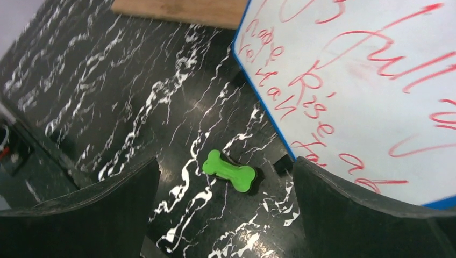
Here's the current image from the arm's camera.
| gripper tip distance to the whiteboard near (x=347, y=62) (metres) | 0.149 |
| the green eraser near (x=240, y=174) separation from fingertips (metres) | 0.161 |
